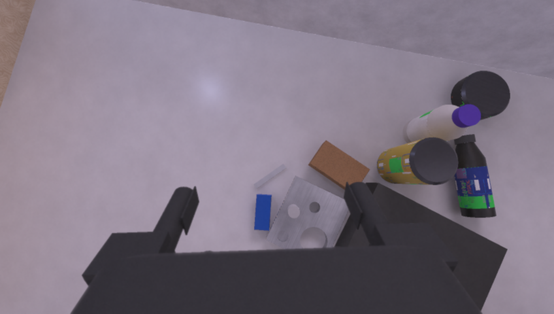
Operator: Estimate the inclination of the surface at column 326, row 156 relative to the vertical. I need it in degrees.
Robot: 90
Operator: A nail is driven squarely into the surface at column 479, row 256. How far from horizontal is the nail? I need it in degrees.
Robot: 90
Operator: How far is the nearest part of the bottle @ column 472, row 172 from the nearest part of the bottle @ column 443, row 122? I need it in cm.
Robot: 2.8
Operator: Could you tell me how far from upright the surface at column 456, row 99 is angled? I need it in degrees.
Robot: 0
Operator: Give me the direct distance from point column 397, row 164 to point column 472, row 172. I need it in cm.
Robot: 14.8
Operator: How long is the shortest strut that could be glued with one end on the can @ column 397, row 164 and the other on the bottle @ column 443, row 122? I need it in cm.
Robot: 1.7
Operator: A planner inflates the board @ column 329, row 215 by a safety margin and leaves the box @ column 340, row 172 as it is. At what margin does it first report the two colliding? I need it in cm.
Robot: 1.5
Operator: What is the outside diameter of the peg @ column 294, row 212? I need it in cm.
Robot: 2.0
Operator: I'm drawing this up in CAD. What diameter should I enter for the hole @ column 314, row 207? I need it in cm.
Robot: 2.0
